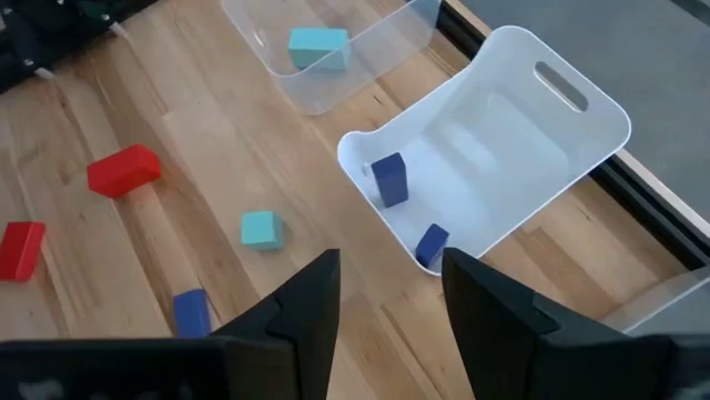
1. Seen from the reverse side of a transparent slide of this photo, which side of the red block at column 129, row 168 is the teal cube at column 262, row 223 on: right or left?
Left.
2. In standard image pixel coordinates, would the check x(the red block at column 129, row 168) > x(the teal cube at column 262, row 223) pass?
No.
